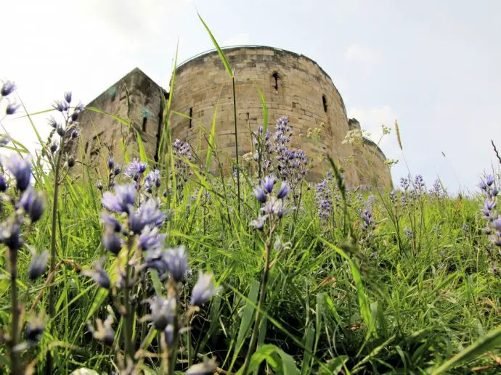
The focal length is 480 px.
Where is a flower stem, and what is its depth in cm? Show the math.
Pixel: (259, 302)
Edge pixels: (245, 373), (272, 224)
Size in the image = √((272 - 245)² + (373 - 224)²) = 151 px
Actual size ≈ 20.7 cm
Depth = focal length × actual size / size in the image = 480 × 20.7 / 151 = 65.8 cm
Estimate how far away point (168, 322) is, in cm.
47.8
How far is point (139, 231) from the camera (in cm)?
53.1
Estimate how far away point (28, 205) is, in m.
0.530
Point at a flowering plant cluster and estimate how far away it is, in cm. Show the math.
Pixel: (136, 267)
Edge pixels: (128, 165), (165, 371)
Size in the image = √((165 - 128)² + (371 - 165)²) = 209 px
Actual size ≈ 23.0 cm
Depth = focal length × actual size / size in the image = 480 × 23.0 / 209 = 52.8 cm
